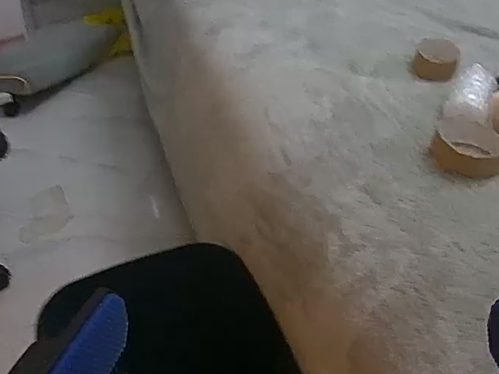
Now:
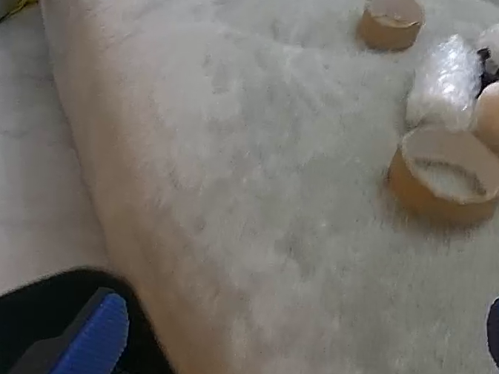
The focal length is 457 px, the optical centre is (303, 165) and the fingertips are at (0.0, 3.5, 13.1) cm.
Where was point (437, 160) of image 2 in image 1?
[462, 140]
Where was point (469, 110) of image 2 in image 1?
[484, 110]
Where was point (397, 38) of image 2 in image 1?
[441, 71]
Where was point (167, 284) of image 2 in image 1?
[280, 222]
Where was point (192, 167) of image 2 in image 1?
[300, 149]
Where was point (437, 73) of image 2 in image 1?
[463, 88]
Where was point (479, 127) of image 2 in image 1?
[490, 119]
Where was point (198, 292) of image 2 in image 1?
[304, 221]
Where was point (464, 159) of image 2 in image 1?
[482, 142]
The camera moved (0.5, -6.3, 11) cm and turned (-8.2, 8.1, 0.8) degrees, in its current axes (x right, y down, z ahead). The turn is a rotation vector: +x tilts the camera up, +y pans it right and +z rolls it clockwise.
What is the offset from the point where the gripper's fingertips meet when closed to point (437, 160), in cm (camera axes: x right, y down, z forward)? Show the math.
In image 1: (462, 140)
Lens distortion: small
Without the rotation = (462, 140) rotated by (8.2, -8.1, -0.8) degrees = (394, 74)
Parallax in y = 74 - 160 = -86 px
Pixels from centre = 74 - 165 = -91 px
Depth = (focal length * move down - pixels from centre * move ahead) / parallax = (457 * (-6.3) - (-91) * 11) / (-86) = (-2879.1 - (-1001)) / (-86) = -1878.1 / (-86) = 21.8 cm
Right of the camera ≈ 6.6 cm
Down from the camera ≈ -0.3 cm
From the fingertips = (right, down, depth) - fingertips = (6.6, -0.3, 21.8) - (0.0, 3.5, 13.1) = (6.6, -3.8, 8.7) cm
Between the fingers? no
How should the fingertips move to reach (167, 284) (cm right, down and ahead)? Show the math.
In image 1: (280, 222)
Lens distortion: large, but it has little effect on this depth
Without the rotation = (280, 222) rotated by (8.2, -8.1, -0.8) degrees = (215, 157)
Parallax in y = 157 - 284 = -127 px
Pixels from centre = 157 - 165 = -8 px
Depth = (focal length * move down - pixels from centre * move ahead) / parallax = (457 * (-6.3) - (-8) * 11) / (-127) = (-2879.1 - (-88)) / (-127) = -2791.1 / (-127) = 22.0 cm
Right of the camera ≈ -6.9 cm
Down from the camera ≈ 6.0 cm
From the fingertips = (right, down, depth) - fingertips = (-6.9, 6.0, 22.0) - (0.0, 3.5, 13.1) = (-6.9, 2.5, 8.9) cm
Between the fingers? no
